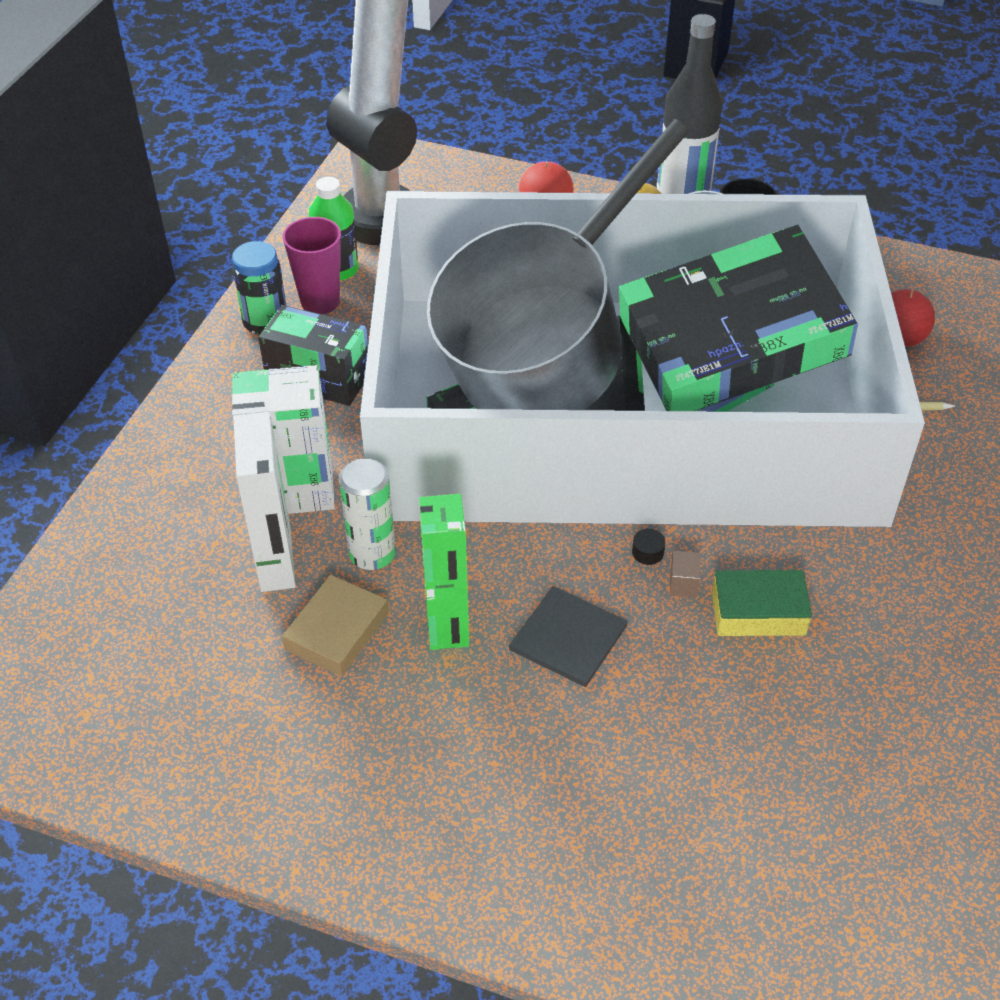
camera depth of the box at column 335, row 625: 1.48 metres
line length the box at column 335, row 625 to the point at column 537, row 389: 0.33 metres
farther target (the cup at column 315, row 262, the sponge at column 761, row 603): The cup
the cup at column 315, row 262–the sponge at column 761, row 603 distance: 0.72 metres
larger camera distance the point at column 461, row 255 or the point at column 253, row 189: The point at column 253, row 189
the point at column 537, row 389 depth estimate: 1.48 metres
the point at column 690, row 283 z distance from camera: 1.59 metres
